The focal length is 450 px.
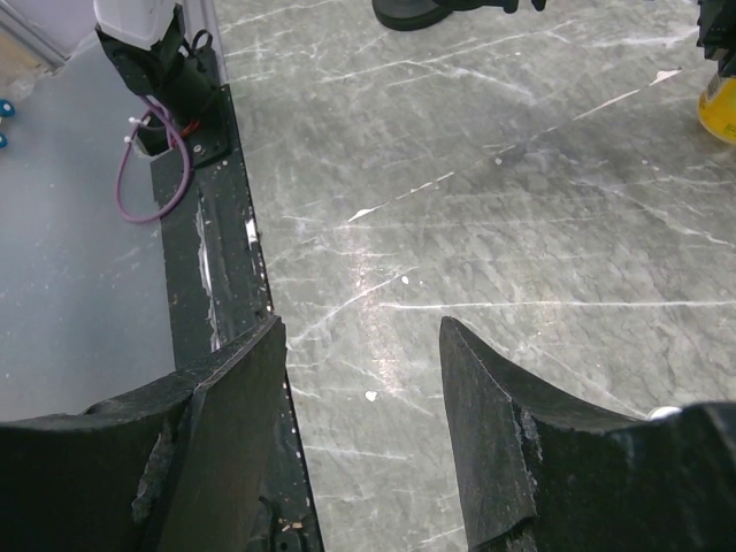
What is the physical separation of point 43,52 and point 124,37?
1.381ft

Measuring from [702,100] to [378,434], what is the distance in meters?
0.38

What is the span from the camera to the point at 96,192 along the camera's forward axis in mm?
599

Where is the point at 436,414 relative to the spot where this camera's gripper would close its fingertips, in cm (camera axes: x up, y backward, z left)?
(-9.5, -21.5, -5.4)

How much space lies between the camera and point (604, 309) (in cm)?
35.1

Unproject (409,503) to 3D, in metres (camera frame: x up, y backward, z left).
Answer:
(-0.178, -0.349, -0.026)

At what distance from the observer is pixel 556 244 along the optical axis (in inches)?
14.96

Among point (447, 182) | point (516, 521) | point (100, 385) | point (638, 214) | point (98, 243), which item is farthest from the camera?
point (98, 243)

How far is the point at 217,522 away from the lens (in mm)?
91

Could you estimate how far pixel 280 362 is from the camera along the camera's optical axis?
0.474 ft

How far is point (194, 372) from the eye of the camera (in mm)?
98

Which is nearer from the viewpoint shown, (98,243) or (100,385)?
(100,385)

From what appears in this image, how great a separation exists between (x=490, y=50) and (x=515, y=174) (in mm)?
155

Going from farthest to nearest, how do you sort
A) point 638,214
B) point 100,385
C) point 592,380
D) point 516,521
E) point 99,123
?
point 99,123
point 100,385
point 638,214
point 592,380
point 516,521

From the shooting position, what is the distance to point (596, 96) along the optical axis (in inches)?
16.34

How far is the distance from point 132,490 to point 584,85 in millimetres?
475

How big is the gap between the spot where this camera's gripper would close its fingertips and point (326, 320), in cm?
28.1

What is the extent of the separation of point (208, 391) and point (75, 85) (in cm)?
82.6

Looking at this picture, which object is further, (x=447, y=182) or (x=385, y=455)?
(x=447, y=182)

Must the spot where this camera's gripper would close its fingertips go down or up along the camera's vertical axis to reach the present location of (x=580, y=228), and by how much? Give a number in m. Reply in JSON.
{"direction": "up", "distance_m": 0.057}

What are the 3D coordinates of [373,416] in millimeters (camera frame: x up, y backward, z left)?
(-120, -381, 3)

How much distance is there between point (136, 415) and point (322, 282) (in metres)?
0.37

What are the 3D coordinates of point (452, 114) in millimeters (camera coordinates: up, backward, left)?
(162, -459, -78)

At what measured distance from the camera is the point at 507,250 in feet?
1.29

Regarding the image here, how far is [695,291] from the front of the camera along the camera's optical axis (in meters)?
0.34

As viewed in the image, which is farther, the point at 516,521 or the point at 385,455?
the point at 385,455

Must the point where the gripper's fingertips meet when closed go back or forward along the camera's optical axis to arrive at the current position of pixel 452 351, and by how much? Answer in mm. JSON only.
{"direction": "back", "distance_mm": 25}
